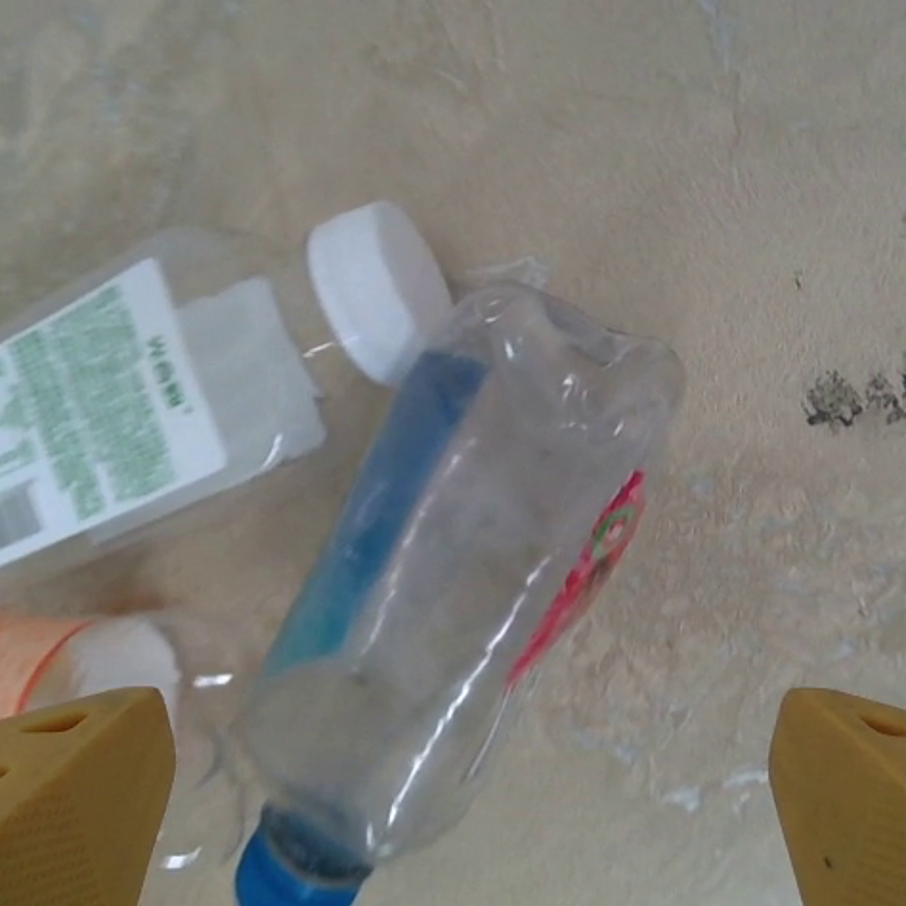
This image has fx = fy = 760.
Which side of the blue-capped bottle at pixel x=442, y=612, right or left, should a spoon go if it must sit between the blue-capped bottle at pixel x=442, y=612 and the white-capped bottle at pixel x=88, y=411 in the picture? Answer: Left.
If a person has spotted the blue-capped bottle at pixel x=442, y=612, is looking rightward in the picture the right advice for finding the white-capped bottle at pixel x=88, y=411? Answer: No.
